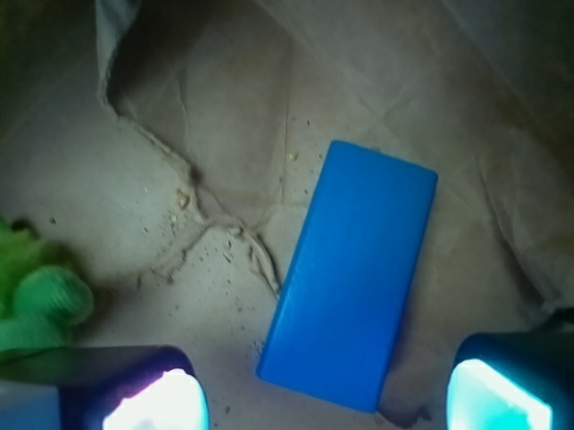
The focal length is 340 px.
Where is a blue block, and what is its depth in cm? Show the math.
Pixel: (342, 304)
Endpoints: (314, 396), (389, 158)
Size in pixels = √((389 − 314)² + (396 − 158)²) = 250 px
Physical size ≈ 7.3 cm
Depth = focal length × physical size / size in pixels = 340 × 7.3 / 250 = 9.9 cm
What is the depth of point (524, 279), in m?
0.11
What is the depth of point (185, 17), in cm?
12.1
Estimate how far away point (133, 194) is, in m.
0.12
